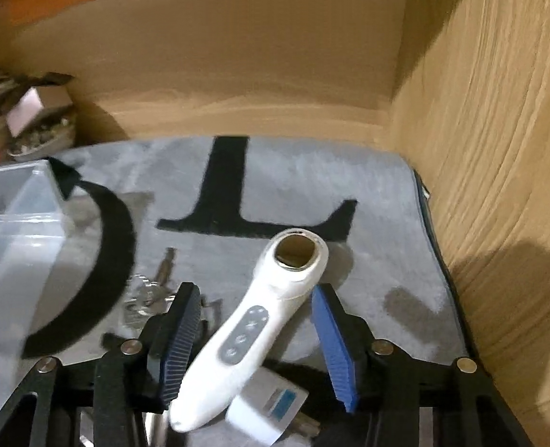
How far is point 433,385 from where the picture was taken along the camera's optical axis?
61 mm

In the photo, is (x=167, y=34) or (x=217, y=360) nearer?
(x=217, y=360)

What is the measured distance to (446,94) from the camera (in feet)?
0.667

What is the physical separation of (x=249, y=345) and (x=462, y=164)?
0.200 m

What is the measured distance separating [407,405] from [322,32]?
13.59 inches

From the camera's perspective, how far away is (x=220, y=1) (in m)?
0.254

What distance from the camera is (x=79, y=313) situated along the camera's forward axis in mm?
172

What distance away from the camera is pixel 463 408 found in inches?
1.90

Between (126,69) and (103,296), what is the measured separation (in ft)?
0.932

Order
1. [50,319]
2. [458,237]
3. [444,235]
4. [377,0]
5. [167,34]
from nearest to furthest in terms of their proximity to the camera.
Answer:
[50,319] < [458,237] < [444,235] < [377,0] < [167,34]

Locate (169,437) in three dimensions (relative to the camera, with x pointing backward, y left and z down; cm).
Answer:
(-12.2, 5.5, 11.8)

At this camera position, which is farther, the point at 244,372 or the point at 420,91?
the point at 420,91

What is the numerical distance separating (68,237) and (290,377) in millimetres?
223

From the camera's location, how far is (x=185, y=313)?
0.280 ft

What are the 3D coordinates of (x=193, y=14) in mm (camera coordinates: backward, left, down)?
(-263, 88, -237)

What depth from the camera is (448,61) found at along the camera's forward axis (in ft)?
0.618

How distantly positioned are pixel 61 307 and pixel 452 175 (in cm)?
32.6

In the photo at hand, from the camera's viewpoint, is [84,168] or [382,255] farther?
[84,168]

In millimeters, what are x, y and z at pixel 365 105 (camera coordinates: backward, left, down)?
(-341, -117, -149)

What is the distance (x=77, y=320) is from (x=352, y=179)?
0.264m

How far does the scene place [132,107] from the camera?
0.339 metres

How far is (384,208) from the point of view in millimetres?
248

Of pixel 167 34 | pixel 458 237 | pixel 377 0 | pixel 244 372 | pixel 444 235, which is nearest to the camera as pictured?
pixel 244 372
